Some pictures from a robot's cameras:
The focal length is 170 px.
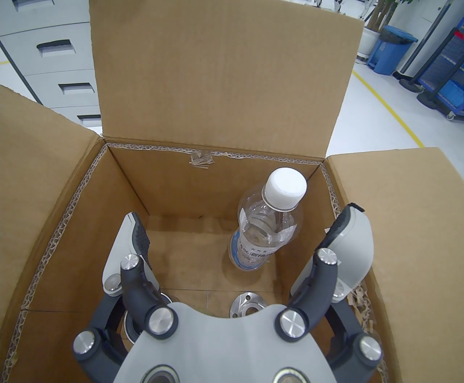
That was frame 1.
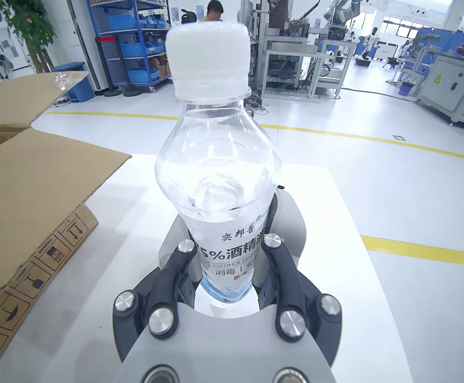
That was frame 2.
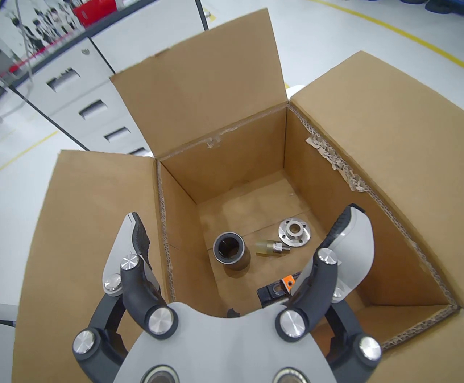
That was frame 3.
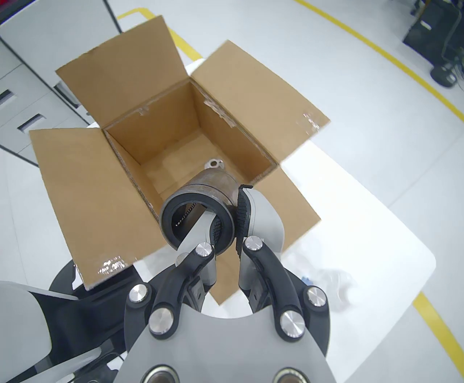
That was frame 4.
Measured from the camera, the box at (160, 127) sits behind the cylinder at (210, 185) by 0.3m.
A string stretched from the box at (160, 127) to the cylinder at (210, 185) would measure 0.4m.
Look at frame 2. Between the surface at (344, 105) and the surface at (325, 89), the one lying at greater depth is the surface at (325, 89).
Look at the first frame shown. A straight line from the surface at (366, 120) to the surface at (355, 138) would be 0.4m long.
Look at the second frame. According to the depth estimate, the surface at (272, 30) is 2.8m from the camera.
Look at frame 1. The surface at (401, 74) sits 2.3m from the camera.
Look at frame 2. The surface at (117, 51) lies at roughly 2.6m from the camera.
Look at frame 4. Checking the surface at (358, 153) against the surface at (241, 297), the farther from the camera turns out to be the surface at (358, 153).
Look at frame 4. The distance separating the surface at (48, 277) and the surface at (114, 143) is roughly 1.2m.
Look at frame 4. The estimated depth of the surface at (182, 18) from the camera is 1.8m.
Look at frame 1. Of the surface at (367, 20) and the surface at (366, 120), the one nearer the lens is the surface at (366, 120).
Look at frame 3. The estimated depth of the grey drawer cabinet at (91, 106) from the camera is 0.7m.
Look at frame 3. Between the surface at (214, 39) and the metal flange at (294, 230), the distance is 0.3m.
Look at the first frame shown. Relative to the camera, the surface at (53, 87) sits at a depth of 0.5m.
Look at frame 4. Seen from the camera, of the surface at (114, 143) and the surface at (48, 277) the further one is the surface at (48, 277).
